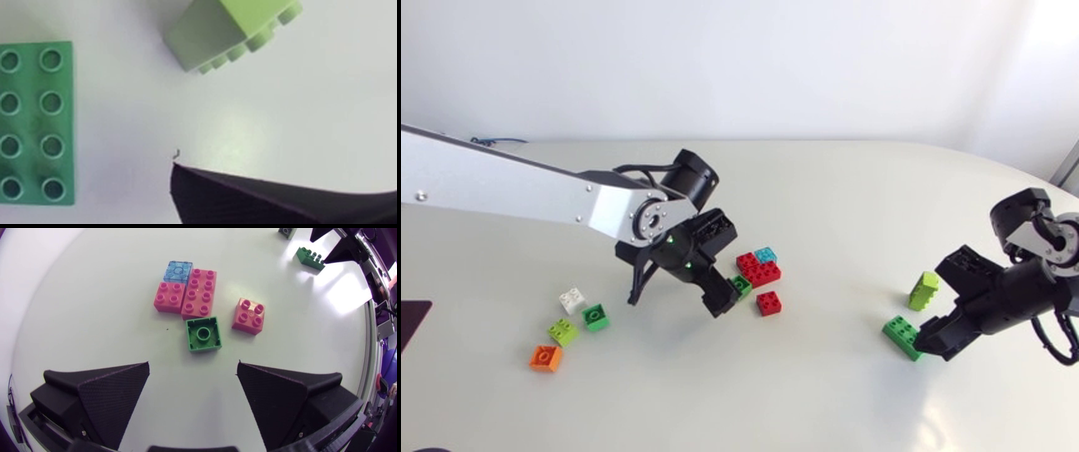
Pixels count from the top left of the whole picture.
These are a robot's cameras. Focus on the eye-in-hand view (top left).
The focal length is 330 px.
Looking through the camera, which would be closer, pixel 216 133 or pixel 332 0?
pixel 216 133

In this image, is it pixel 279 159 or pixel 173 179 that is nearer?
pixel 173 179

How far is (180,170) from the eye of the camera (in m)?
0.115

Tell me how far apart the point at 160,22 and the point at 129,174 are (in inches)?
2.72

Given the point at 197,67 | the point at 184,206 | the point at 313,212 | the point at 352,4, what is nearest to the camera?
the point at 313,212

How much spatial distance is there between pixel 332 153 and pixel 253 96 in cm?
6.0

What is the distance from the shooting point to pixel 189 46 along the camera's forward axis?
0.122 meters

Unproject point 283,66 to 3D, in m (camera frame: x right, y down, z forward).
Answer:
(0.044, -0.022, 0.161)

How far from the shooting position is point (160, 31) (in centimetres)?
14.2

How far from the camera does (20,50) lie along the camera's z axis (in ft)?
0.345

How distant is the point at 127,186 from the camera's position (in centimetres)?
13.6

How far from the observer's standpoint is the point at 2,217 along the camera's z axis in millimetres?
119

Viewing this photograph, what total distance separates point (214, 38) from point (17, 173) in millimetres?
84

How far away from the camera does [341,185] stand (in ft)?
0.566

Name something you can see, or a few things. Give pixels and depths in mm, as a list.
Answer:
- long green brick (33, 123): 106 mm
- lime block (237, 6): 85 mm

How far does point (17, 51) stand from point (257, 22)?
84 mm

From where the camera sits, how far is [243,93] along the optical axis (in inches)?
6.05

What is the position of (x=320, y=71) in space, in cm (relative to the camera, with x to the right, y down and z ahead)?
(6.8, -2.0, 16.9)
